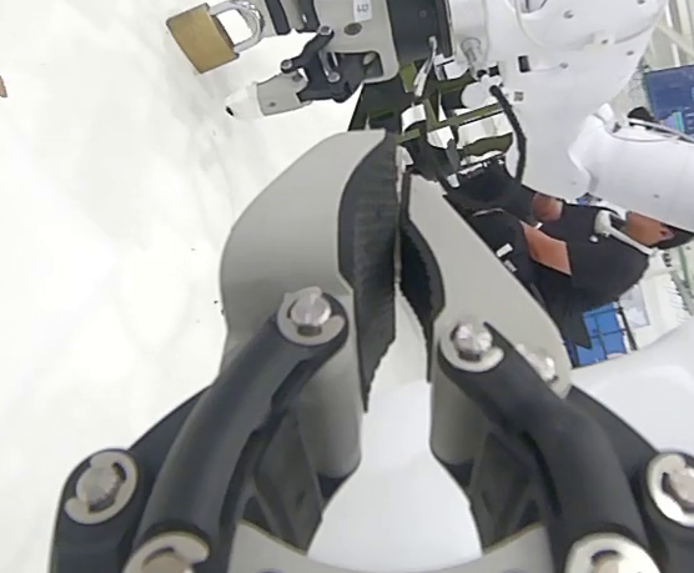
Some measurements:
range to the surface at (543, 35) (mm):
343
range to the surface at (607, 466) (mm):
72
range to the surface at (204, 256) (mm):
393
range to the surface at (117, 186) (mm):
333
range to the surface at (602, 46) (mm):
349
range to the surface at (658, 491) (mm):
70
